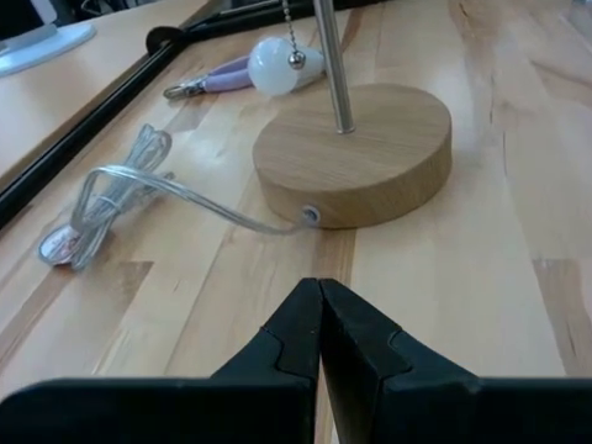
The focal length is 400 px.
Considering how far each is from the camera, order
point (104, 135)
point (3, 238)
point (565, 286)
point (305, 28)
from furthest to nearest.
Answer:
point (305, 28) > point (104, 135) > point (3, 238) > point (565, 286)

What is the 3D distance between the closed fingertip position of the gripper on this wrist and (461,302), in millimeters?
122

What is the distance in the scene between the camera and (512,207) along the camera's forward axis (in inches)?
9.47

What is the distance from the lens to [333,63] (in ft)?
0.825

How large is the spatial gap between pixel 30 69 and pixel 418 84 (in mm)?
893

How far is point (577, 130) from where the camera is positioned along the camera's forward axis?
27.9 centimetres

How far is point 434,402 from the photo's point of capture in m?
0.044

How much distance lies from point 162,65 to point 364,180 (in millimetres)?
512

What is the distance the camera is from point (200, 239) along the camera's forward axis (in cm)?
28.7

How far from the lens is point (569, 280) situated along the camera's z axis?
7.77 inches

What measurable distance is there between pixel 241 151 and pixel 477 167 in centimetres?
20.0

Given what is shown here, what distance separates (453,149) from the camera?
296 millimetres

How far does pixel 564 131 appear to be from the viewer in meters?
0.281

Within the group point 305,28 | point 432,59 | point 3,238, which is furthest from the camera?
point 305,28

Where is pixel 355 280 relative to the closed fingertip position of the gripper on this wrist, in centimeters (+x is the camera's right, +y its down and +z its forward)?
(2.7, 1.3, 11.7)

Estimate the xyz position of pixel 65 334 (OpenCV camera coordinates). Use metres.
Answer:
(-0.148, 0.073, 0.249)

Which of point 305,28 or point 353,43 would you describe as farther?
point 305,28

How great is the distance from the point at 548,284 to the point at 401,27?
413mm

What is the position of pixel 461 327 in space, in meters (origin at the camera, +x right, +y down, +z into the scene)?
(0.079, 0.050, 0.192)

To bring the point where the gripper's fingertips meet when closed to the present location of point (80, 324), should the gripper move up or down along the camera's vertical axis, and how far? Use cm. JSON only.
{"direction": "down", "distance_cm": 4.7}

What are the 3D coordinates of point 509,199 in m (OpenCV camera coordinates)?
(0.130, -0.014, 0.246)

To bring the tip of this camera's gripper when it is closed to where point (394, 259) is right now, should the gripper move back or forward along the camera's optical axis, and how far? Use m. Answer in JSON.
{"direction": "forward", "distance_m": 0.123}

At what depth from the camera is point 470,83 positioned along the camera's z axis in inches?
14.18

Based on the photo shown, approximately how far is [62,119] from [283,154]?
1.383 ft

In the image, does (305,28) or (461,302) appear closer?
(461,302)

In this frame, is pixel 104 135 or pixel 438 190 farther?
pixel 104 135

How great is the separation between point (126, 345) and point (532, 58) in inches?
16.04
